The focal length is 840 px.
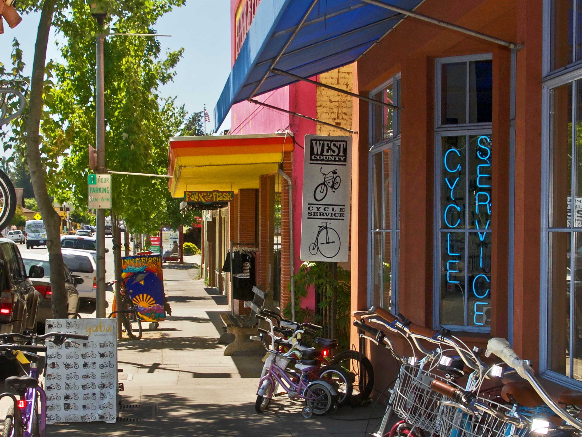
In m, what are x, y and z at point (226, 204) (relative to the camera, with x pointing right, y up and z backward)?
(-1.96, 0.42, -25.58)

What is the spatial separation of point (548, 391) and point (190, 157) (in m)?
8.14

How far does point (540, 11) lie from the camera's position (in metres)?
5.51

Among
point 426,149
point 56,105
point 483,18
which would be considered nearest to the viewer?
point 483,18

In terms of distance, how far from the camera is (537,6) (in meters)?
5.52

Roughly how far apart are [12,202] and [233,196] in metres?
18.0

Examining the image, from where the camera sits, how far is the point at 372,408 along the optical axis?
26.3 ft

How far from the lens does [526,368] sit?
3383mm

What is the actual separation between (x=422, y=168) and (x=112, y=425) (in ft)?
13.0

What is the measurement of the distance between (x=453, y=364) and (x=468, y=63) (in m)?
3.31

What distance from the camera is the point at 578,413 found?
145 inches

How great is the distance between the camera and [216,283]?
106 ft

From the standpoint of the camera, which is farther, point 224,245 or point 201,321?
point 224,245

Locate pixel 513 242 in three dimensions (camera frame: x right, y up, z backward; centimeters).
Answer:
(160, -17, -600)

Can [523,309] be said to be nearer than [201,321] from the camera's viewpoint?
Yes

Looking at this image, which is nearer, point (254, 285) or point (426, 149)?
point (426, 149)

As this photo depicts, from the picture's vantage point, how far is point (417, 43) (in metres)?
7.75

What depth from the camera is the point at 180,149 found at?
1223 centimetres

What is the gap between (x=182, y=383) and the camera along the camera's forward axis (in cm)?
1078

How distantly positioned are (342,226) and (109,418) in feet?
10.4

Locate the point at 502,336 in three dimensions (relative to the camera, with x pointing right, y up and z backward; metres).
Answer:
(1.85, -1.04, -7.30)

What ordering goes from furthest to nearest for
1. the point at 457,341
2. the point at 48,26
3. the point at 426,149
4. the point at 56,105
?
the point at 56,105
the point at 48,26
the point at 426,149
the point at 457,341

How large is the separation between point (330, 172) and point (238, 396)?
113 inches
